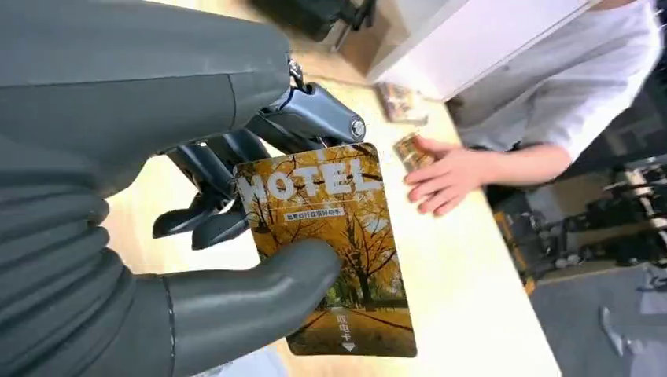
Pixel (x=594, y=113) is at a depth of 56.2 cm.
